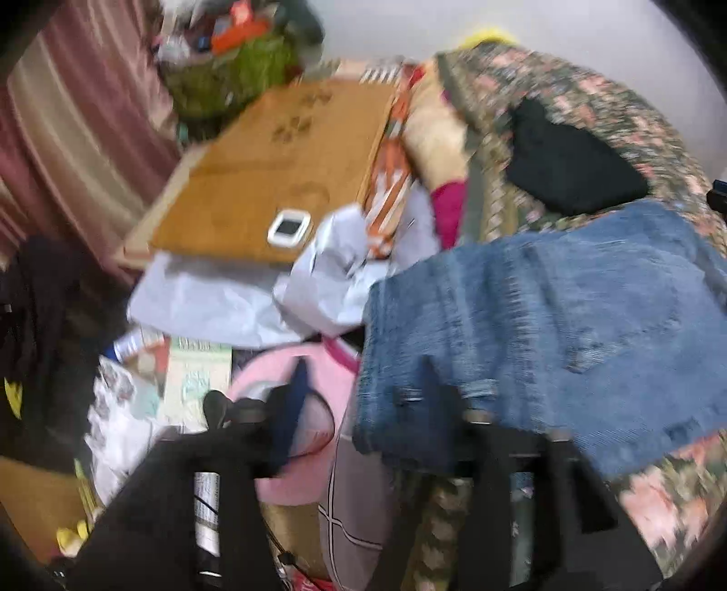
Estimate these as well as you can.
<question>Which one is farther, camera-wise: pixel (493, 344) or pixel (497, 140)?</question>
<answer>Pixel (497, 140)</answer>
<question>Measure pixel (279, 407) to the wooden lap table near (281, 182), straight line. No need to be exact.</question>
<answer>Around 0.34 m</answer>
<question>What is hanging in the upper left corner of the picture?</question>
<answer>It is a curtain with pink and beige stripes.</answer>
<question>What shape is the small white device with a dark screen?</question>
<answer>A square with rounded corners</answer>
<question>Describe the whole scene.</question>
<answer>A cluttered room is seen from above, with blue denim clothing and a black cloth lying on a floral-patterned cover. Beside them are a brown wooden board with a small white device on it, crumpled white material, a pink rounded object and a pile of assorted items. Dark gripper fingers reach in from the bottom of the view.</answer>
<question>From where this photo was taken, how far away is the wooden lap table near (281, 182)? No need to be exact.</question>
<answer>Around 0.35 m</answer>
<question>What's the distance to pixel (331, 503) from the camera position? No need to be exact.</question>
<answer>Around 0.19 m</answer>
